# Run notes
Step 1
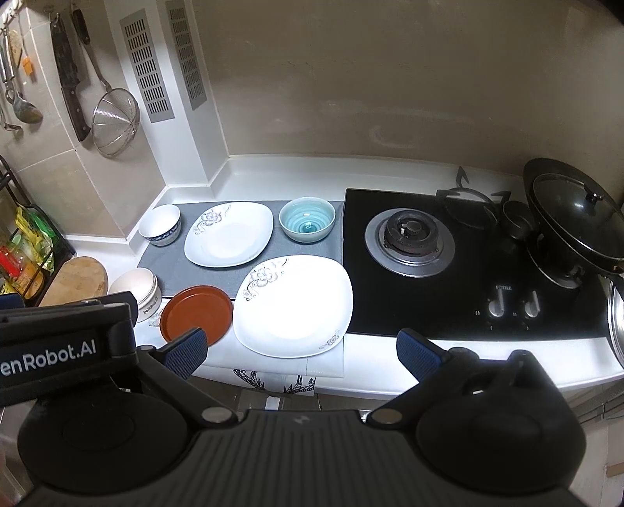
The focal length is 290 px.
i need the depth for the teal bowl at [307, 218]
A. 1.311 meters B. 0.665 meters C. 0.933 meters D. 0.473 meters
B. 0.665 meters
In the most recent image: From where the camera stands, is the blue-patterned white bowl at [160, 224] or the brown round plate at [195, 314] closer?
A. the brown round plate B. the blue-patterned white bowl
A. the brown round plate
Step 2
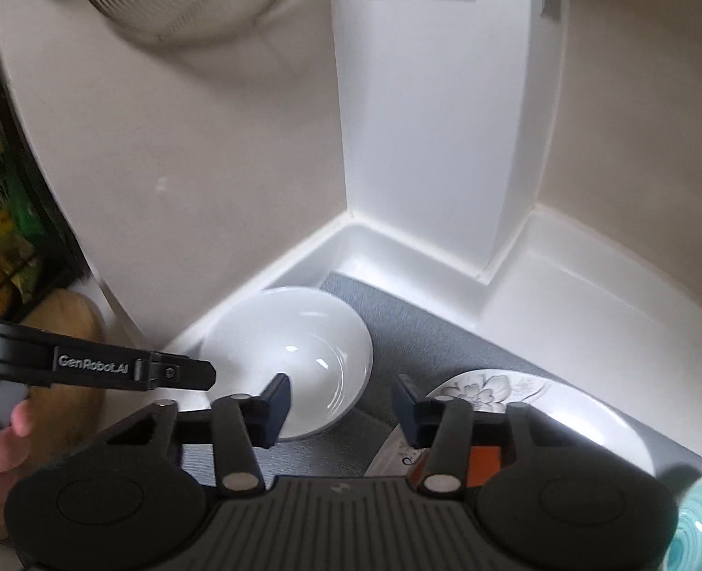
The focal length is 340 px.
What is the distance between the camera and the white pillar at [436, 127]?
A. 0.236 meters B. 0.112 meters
A. 0.236 meters
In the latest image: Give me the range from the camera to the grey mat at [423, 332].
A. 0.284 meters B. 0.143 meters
A. 0.284 meters
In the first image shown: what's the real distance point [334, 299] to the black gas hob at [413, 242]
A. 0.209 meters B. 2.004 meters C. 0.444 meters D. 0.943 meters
A. 0.209 meters
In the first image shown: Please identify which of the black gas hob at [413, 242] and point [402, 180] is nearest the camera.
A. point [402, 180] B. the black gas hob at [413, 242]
B. the black gas hob at [413, 242]
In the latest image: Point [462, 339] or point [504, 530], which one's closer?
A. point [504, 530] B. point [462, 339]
A. point [504, 530]
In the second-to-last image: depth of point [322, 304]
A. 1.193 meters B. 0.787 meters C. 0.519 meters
C. 0.519 meters
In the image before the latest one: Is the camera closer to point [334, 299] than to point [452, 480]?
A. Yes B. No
B. No
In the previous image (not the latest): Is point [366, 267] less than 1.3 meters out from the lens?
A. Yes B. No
A. Yes
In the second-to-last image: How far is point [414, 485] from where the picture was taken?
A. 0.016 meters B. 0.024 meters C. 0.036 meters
C. 0.036 meters
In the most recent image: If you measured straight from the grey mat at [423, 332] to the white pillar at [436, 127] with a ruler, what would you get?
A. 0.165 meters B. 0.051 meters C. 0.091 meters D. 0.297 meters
A. 0.165 meters
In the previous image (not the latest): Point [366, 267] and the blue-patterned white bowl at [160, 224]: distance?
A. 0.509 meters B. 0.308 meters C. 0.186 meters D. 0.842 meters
A. 0.509 meters
